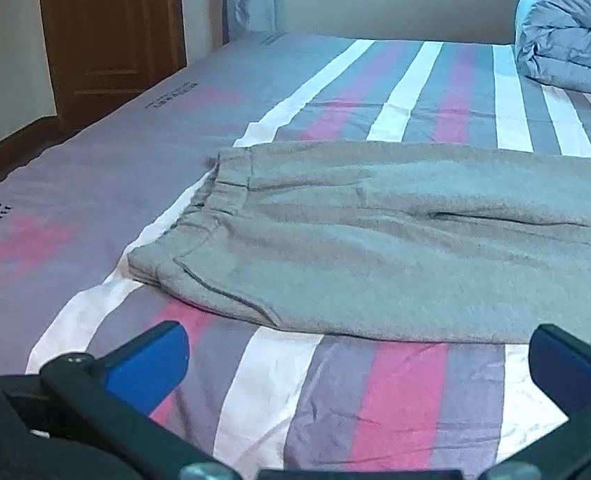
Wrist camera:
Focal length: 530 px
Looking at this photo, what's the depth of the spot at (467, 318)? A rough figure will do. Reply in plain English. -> It's 0.41 m away.
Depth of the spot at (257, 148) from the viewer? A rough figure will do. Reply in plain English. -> Estimated at 0.70 m.
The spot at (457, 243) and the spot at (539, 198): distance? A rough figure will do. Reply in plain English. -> Roughly 0.16 m in a straight line.
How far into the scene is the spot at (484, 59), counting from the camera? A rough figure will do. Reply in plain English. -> The depth is 1.19 m.
